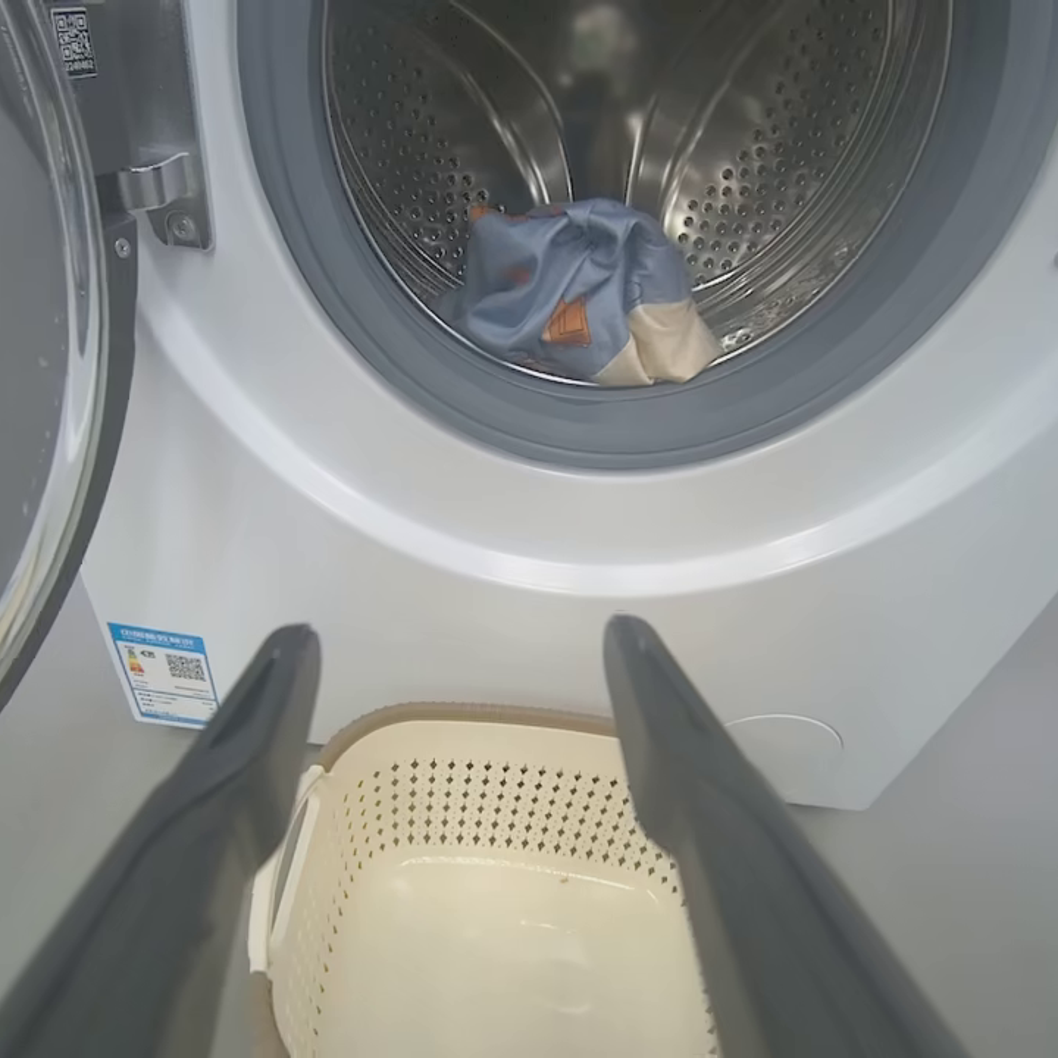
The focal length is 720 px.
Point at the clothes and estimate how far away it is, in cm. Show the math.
Location: (576, 287)
Endpoints: (466, 255), (702, 319)
Span in pixels = √((702 - 466)² + (319 - 255)²) = 245 px
Actual span ≈ 13.8 cm
Depth = focal length · actual span / span in pixels = 720 · 13.8 / 245 = 40.6 cm
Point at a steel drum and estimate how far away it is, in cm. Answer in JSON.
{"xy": [719, 116], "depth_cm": 54.8}
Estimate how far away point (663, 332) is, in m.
0.399
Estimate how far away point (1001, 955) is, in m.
0.459
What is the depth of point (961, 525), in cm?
35.6
